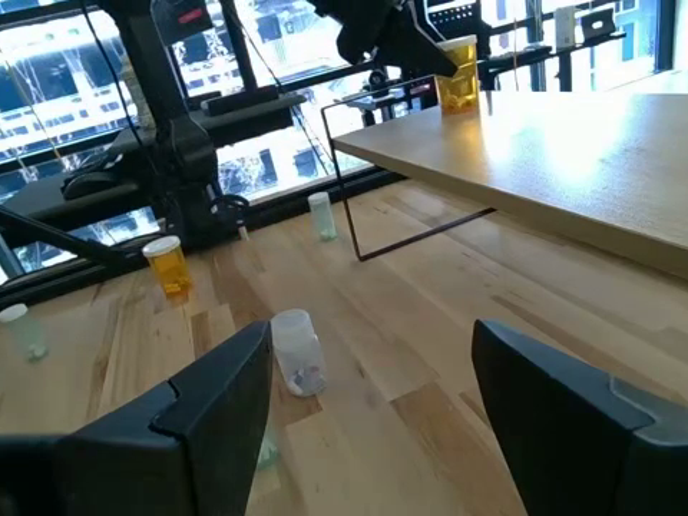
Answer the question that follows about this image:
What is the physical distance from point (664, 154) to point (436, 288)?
0.798 ft

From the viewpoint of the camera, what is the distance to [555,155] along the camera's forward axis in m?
0.270

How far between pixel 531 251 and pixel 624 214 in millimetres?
297

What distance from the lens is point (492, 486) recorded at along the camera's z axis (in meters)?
0.252

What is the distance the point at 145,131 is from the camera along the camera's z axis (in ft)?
2.157

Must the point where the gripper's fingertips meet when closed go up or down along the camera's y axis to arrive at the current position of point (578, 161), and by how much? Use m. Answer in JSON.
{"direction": "up", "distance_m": 0.072}

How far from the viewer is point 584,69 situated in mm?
3488

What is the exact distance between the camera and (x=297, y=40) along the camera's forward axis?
9.757ft

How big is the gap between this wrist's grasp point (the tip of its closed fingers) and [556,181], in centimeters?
17.1

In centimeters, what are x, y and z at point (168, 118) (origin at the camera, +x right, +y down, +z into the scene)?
(-24.7, -19.6, 64.7)

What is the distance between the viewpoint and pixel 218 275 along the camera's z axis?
1.965ft

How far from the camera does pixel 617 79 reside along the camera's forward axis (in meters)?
3.618

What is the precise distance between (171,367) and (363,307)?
0.190 m

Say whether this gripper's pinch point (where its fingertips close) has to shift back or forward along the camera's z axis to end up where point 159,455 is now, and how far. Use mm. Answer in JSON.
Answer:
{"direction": "back", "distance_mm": 58}

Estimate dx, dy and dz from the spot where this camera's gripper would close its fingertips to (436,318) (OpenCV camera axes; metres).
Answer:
(0.071, 0.034, 0.297)

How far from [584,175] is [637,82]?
14.088ft

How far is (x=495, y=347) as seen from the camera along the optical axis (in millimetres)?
94

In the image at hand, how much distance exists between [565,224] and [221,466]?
185mm

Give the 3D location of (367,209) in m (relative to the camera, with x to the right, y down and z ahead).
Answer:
(0.035, -0.071, 0.696)

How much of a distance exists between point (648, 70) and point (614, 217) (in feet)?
14.501

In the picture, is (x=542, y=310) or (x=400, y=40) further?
(x=400, y=40)

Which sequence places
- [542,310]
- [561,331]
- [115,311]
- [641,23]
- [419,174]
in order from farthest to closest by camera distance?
[641,23], [115,311], [542,310], [561,331], [419,174]

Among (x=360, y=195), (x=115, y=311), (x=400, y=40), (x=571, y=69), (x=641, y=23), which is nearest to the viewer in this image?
(x=400, y=40)

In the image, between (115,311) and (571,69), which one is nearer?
(115,311)

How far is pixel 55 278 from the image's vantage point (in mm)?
676

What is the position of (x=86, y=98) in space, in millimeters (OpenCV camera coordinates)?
(-1608, -998, 2861)

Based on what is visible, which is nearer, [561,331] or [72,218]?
[561,331]
